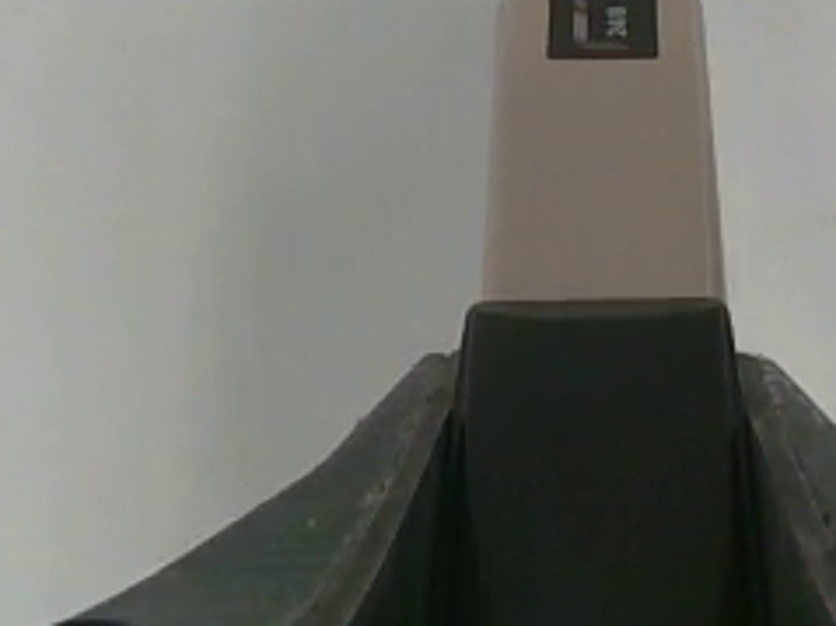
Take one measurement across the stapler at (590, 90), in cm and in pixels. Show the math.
Actual span ≈ 2.7 cm
Opposite edges: (494, 90), (708, 90)
Span in pixels = 708 - 494 = 214 px
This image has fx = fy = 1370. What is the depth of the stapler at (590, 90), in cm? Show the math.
Depth = focal length · actual span / span in pixels = 1370 · 2.7 / 214 = 17.3 cm
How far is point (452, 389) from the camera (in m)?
0.139
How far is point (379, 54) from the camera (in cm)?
27.9
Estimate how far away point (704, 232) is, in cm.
15.9
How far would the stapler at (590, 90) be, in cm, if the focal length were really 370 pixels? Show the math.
Depth = focal length · actual span / span in pixels = 370 · 2.7 / 214 = 4.7 cm
